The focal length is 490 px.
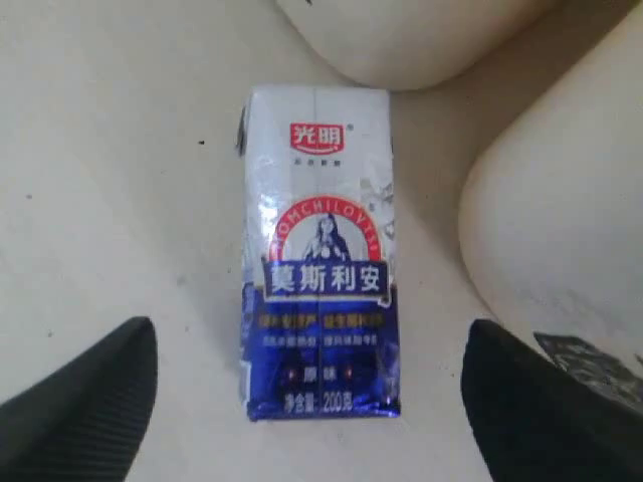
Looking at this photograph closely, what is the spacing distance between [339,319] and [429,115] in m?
0.112

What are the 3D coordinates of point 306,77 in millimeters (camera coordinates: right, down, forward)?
(-6, -61, 213)

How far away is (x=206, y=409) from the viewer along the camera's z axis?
0.180 meters

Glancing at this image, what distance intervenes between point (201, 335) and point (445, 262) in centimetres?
10.0

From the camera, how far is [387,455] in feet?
0.600

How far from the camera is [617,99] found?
3.85 inches

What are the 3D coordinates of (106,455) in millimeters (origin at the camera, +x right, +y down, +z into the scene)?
(-39, 43, 91)

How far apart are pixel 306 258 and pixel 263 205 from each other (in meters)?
0.022

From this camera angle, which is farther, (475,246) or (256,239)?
(475,246)

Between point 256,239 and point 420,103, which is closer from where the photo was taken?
point 256,239

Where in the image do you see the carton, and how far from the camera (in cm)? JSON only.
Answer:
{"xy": [319, 261], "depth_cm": 14.7}

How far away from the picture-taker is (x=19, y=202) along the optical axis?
189 mm

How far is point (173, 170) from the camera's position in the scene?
7.79 inches

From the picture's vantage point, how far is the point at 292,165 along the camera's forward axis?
156 mm

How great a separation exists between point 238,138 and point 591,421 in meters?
0.149

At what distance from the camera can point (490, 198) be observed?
0.535ft

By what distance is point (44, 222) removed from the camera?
0.188m

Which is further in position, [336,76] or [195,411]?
[336,76]
